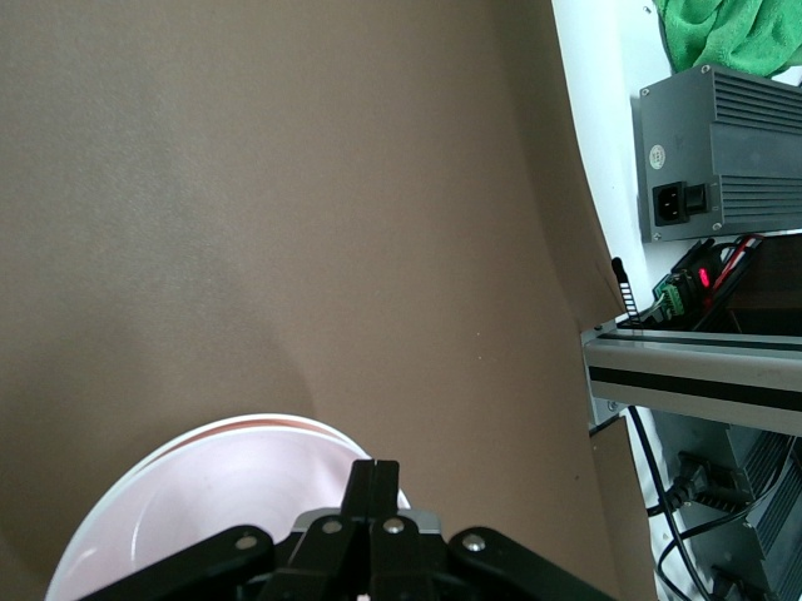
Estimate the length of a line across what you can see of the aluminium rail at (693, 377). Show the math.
Actual size: about 4.7 cm
Edge pixels: (691, 416), (696, 335)
Size in the image = sqrt((696 - 691)^2 + (416 - 335)^2) = 81 px
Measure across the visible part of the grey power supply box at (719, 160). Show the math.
Actual size: about 11.6 cm
Edge pixels: (714, 66), (724, 236)
Size in the image = sqrt((724 - 714)^2 + (236 - 66)^2) = 170 px
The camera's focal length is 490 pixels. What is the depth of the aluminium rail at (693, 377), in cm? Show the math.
Distance = focal length * actual size / size in the image = 490 * 4.7 / 81 = 28.4 cm
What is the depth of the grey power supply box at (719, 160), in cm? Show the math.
Distance = focal length * actual size / size in the image = 490 * 11.6 / 170 = 33.4 cm
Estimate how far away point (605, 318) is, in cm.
33.4
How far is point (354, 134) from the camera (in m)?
0.248
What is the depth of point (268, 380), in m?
0.225
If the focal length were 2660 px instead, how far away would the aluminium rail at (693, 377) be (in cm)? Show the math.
Distance = focal length * actual size / size in the image = 2660 * 4.7 / 81 = 154.3 cm
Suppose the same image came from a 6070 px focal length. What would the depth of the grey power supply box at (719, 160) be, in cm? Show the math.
Distance = focal length * actual size / size in the image = 6070 * 11.6 / 170 = 414.2 cm
